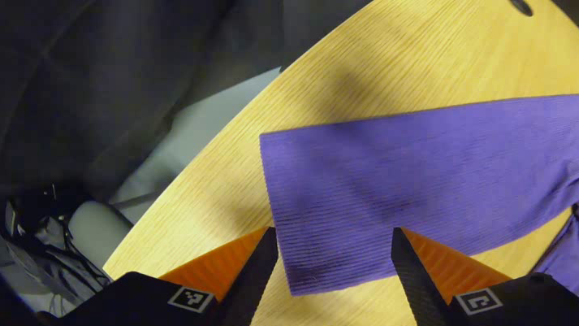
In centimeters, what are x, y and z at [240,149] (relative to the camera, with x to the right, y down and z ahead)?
(-3.4, -1.0, 18.0)

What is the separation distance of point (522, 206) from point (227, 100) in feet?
2.920

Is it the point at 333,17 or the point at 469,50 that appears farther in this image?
the point at 333,17

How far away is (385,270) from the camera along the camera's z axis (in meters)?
0.163

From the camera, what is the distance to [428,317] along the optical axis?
0.070m

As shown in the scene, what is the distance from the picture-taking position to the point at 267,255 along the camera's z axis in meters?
0.136

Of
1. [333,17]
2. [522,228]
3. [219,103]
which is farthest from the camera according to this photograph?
[219,103]

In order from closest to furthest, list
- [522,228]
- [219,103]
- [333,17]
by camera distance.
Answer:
[522,228] < [333,17] < [219,103]

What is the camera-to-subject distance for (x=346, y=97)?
18.1cm

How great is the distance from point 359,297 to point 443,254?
0.092 metres

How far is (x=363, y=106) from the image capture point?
0.180 metres

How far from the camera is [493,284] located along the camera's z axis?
0.066 m

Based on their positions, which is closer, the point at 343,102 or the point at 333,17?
the point at 343,102

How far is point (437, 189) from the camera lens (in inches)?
6.78

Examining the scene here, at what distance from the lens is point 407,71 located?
182mm

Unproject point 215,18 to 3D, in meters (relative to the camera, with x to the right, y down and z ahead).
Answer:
(-0.200, -0.388, 0.529)

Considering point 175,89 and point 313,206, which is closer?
point 313,206

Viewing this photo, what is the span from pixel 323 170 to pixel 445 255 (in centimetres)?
10.1

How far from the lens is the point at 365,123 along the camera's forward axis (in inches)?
7.02

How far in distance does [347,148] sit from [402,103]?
0.060 meters

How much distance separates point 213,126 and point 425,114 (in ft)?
2.643

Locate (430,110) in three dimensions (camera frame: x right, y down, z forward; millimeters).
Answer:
(110, -44, 177)

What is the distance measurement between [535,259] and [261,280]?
26.5cm
